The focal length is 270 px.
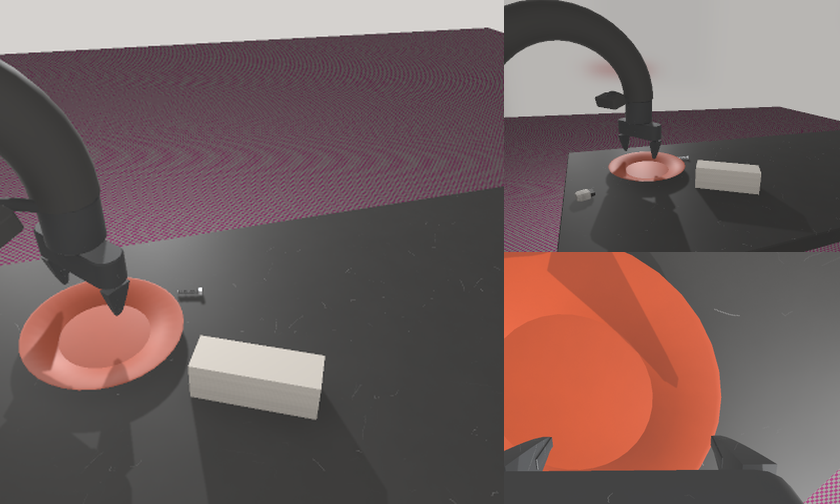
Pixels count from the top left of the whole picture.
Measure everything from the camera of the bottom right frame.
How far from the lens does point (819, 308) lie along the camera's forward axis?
0.172 m

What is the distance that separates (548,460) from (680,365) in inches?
4.51

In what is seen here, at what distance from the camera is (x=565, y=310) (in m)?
0.152

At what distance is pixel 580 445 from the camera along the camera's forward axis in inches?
7.13

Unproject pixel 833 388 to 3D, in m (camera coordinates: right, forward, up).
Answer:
(0.106, 0.190, -0.006)

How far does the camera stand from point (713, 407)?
0.168 metres

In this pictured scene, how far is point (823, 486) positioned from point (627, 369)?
125.6cm

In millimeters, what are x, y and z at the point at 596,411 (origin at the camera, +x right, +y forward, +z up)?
(-51, 175, -22)

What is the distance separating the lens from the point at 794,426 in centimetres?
19.6

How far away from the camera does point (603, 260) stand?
0.137 metres

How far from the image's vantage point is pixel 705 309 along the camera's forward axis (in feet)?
0.543

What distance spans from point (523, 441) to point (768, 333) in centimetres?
17.7

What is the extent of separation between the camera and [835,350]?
7.15 inches
